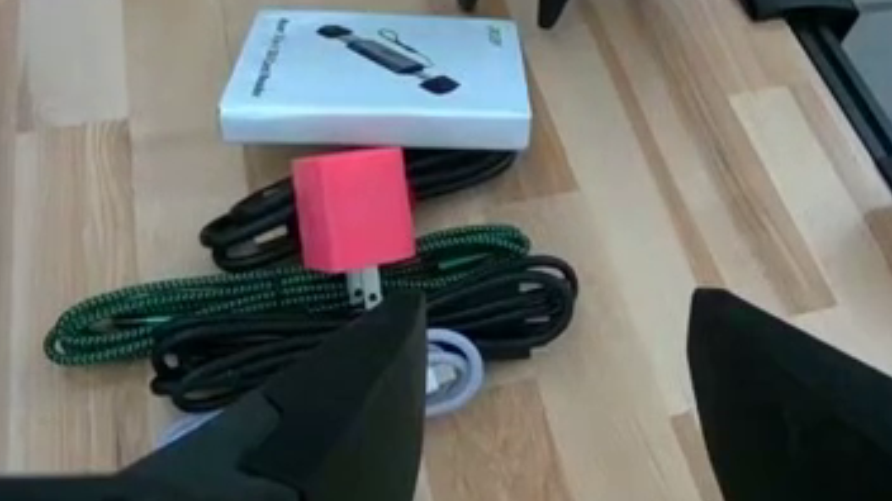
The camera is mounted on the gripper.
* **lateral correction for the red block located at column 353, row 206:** left
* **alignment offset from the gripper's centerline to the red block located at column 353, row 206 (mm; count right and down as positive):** [-56, 44]
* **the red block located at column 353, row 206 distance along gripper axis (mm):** 157
